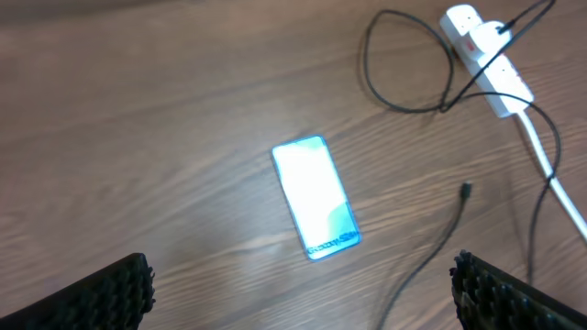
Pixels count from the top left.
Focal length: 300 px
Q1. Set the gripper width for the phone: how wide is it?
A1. 76 millimeters

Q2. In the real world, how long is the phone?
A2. 158 millimeters

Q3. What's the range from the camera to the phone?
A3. 393 millimeters

